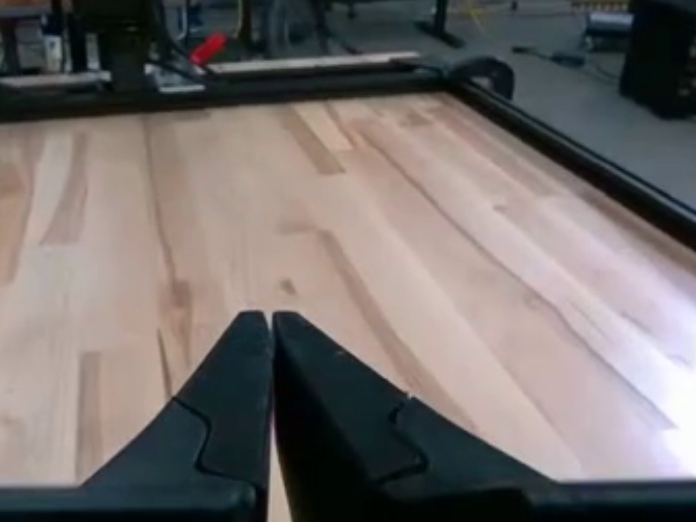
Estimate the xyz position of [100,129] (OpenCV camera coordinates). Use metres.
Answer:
(-0.250, -0.133, 0.652)

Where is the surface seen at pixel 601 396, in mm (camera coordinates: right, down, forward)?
(122, 66, 366)

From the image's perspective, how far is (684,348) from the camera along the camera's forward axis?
40.8 centimetres

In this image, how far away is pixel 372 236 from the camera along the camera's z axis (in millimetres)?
496

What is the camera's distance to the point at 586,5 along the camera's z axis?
489.5 cm

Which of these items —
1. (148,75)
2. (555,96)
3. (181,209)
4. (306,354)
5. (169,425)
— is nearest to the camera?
(169,425)

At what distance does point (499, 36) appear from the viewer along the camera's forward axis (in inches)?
180.31

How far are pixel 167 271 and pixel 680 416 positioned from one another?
0.292m

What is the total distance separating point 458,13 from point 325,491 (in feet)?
16.687

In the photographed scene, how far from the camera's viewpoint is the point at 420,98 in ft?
2.562

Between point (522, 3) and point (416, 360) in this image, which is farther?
point (522, 3)

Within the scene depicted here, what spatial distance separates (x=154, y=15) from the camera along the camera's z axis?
676mm

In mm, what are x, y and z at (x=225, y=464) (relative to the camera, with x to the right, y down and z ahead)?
(-11, 18, 61)

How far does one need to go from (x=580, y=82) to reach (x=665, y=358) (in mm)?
3743

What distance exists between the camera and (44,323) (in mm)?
376

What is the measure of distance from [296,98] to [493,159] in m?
0.241

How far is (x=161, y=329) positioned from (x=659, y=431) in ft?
0.832

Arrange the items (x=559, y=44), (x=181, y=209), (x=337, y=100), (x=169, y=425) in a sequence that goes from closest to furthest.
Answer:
1. (x=169, y=425)
2. (x=181, y=209)
3. (x=337, y=100)
4. (x=559, y=44)

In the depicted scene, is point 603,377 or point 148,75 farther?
point 148,75

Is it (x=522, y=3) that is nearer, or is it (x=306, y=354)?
(x=306, y=354)

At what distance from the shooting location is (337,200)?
0.544m

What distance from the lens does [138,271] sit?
0.431 m

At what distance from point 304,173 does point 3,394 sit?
1.076ft
